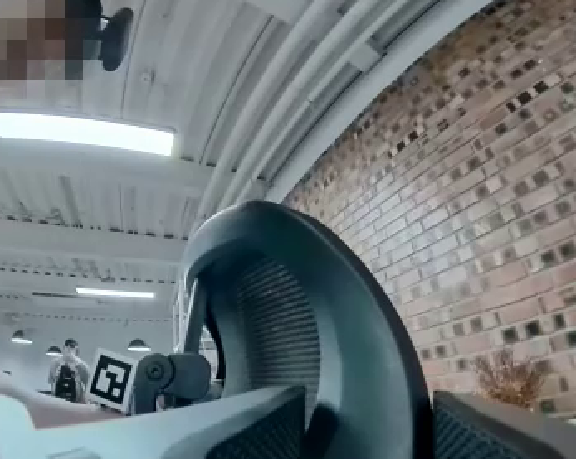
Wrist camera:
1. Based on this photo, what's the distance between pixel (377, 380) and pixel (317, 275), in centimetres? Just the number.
4.8
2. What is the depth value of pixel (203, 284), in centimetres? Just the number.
16.8
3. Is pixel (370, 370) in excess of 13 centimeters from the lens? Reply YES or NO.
NO
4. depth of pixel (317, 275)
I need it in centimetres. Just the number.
10.2
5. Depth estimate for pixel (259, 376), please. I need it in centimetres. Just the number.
13.8
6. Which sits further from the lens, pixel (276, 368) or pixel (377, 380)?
pixel (276, 368)
